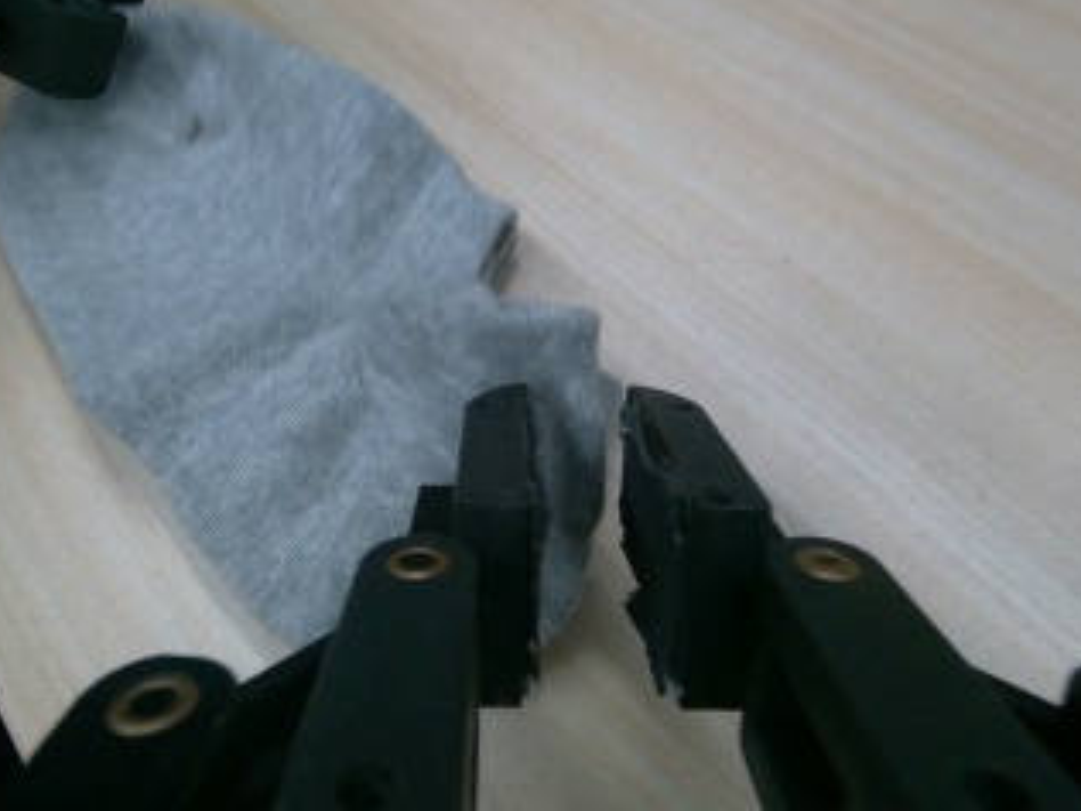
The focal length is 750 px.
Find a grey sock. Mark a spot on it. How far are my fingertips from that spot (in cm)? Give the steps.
Where the fingertips would meet: at (570, 443), depth ~ 11.2 cm
Grey sock: at (258, 244), depth ~ 15.6 cm
Ahead = object depth - fingertip depth = 15.6 - 11.2 = 4.4 cm
Right of the fingertips ~ -6.2 cm
Down from the fingertips ~ -3.9 cm
Straight-line distance = sqrt(ahead**2 + right**2 + down**2) = sqrt(4.4**2 + (-6.2)**2 + (-3.9)**2) = 8.5 cm
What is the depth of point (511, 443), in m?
0.084
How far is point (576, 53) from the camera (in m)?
0.175
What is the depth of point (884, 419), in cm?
13.0
